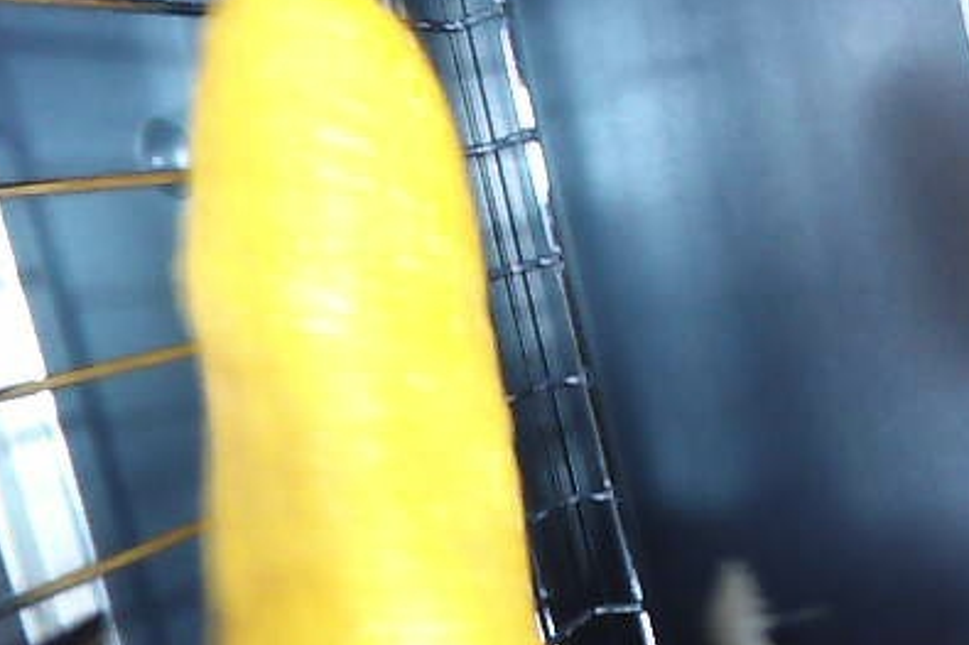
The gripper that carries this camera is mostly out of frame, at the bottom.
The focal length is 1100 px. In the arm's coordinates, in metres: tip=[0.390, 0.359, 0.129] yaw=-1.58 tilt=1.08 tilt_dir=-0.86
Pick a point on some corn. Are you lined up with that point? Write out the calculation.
Corn: at (371, 582)
Going straight down, the gripper lands at: (425, 641)
Gap right in the image ≈ -0.013 m
Gap up in the image ≈ 0.006 m
Image right, in the arm's axes = (cos(yaw), sin(yaw)) = (cos(-1.58), sin(-1.58)) = (-0.009, -1.000)
Image up, in the arm's axes = (-sin(yaw), cos(yaw)) = (1.000, -0.009)
Move = gap right · image right + gap up · image up = -0.013 · (-0.009, -1.000) + 0.006 · (1.000, -0.009) = (0.006, 0.013) m
Target = tip + move = (0.390, 0.359) + (0.006, 0.013) = (0.396, 0.372) m
Length of the move = √(0.006² + 0.013²) = 0.014 m
Lined up (within 0.02 m)? 0.014 < 0.02, so yes
